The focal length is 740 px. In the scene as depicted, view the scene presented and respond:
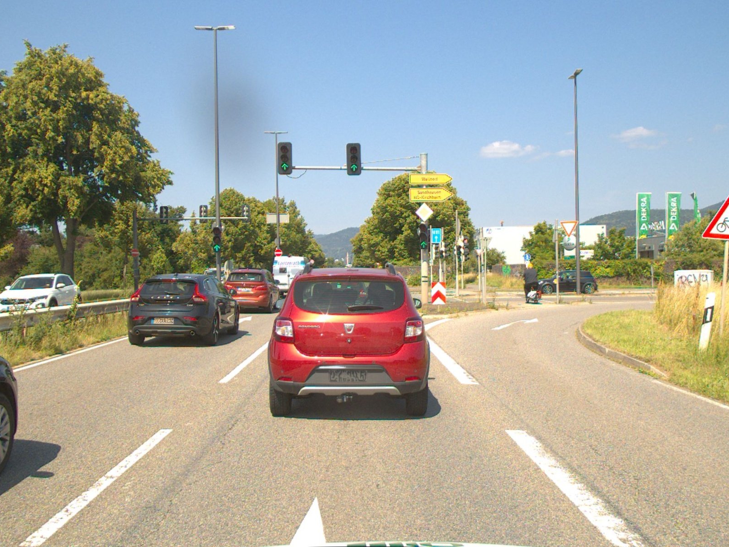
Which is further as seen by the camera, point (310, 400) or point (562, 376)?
point (562, 376)

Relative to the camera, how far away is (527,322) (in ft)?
74.8

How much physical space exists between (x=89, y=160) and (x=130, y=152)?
3.65 meters

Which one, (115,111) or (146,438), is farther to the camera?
(115,111)

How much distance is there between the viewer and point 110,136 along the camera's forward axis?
167 feet

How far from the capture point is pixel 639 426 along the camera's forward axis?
7.40 meters

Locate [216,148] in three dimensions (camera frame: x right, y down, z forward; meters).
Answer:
(-6.82, -5.51, 33.96)

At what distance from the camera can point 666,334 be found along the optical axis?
15230 mm

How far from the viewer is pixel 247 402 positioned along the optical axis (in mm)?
8728

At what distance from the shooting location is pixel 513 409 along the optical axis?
327 inches

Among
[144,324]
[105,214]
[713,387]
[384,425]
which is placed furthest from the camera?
[105,214]

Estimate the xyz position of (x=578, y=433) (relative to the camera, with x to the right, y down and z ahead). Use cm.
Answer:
(206, 146, 706)

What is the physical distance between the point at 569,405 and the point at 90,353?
29.5 ft

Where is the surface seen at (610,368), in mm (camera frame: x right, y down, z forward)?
(3973, 1463, 11885)

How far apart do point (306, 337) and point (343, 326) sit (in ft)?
1.25

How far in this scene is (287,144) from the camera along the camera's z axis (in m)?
33.5

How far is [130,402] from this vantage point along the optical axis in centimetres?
866

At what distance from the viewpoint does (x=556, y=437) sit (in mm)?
6879

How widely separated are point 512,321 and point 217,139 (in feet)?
57.3

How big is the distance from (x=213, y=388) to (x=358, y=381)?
302cm

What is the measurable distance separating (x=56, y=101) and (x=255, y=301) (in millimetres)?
30377

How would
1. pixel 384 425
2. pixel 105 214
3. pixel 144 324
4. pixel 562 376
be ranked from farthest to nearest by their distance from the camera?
pixel 105 214
pixel 144 324
pixel 562 376
pixel 384 425
